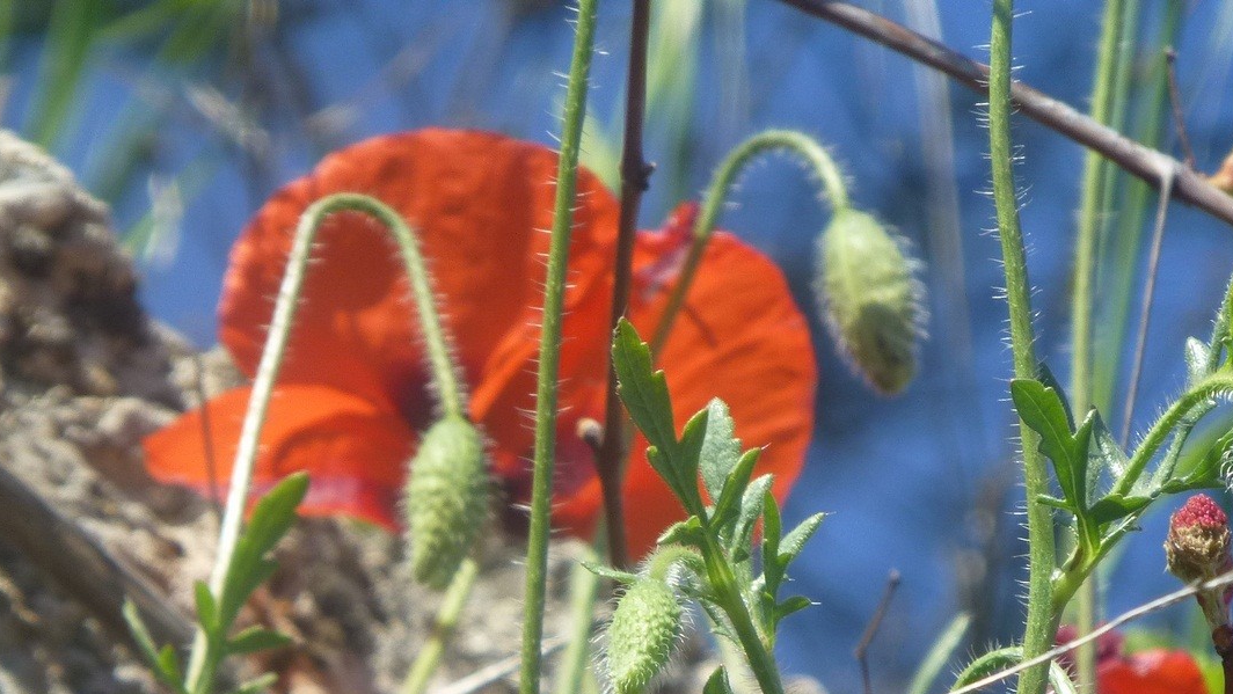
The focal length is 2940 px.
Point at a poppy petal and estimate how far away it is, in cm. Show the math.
Position in the image: (457, 241)
Edge pixels: (219, 323), (613, 201)
Span in the image = √((613 - 219)² + (323 - 201)²) = 412 px
Physical span ≈ 4.4 cm
Depth = focal length × physical span / span in the image = 2940 × 4.4 / 412 = 31.4 cm
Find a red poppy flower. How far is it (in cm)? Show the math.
Position in the image: (493, 336)
Edge pixels: (219, 330), (809, 336)
Span in the image = √((809 - 219)² + (336 - 330)²) = 590 px
Physical span ≈ 6.3 cm
Depth = focal length × physical span / span in the image = 2940 × 6.3 / 590 = 31.4 cm
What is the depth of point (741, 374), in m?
0.31
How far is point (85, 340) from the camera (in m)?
0.34
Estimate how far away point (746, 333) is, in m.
0.31
